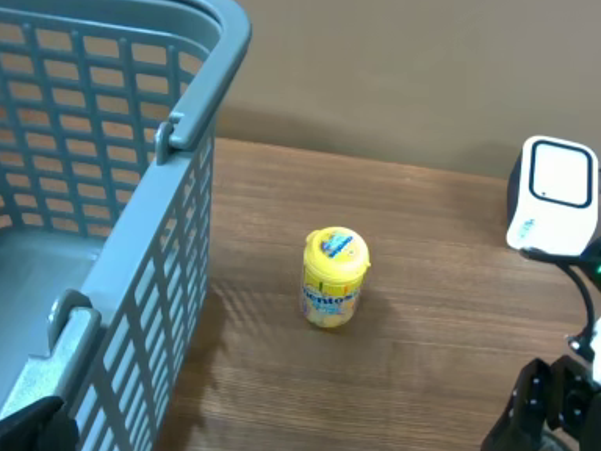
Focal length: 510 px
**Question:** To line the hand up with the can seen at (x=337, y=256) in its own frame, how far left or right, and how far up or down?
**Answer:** To line the gripper up with the can seen at (x=337, y=256) in its own frame, it should move 0.3in to the right and 5.1in down.

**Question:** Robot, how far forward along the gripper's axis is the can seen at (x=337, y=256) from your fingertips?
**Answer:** The can seen at (x=337, y=256) lies ahead of the gripper tips, along the gripper axis, by 12.4in.

